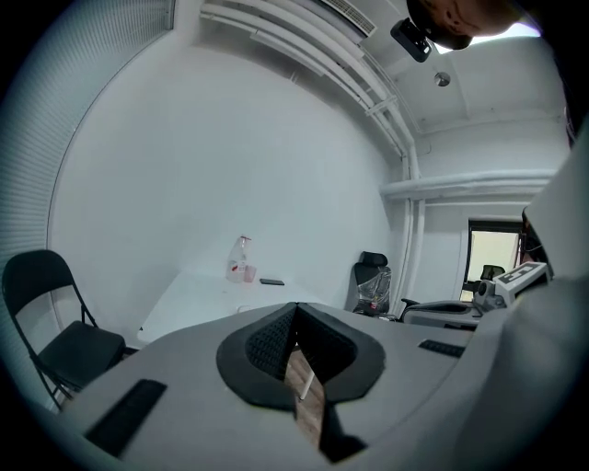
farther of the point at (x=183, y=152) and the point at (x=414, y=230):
point at (x=414, y=230)
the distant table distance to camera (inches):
21
